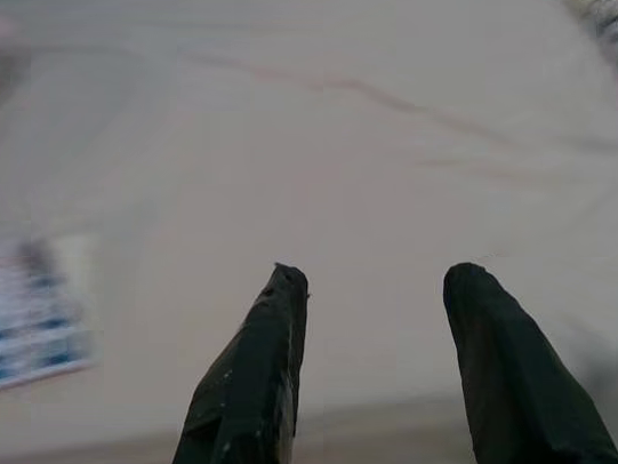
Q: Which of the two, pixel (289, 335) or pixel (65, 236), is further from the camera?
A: Pixel (65, 236) is the more distant one.
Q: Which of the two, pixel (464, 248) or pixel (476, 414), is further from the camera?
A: Pixel (464, 248) is the more distant one.
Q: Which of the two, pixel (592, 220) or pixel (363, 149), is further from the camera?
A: Pixel (363, 149) is the more distant one.
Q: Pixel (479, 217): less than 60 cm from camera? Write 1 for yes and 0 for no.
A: 1
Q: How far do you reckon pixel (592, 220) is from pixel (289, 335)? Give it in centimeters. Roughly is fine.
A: roughly 45 cm
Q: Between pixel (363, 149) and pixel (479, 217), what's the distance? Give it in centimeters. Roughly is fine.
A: I'd say 16 cm.
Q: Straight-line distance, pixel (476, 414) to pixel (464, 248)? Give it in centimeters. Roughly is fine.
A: It comes to 37 cm.
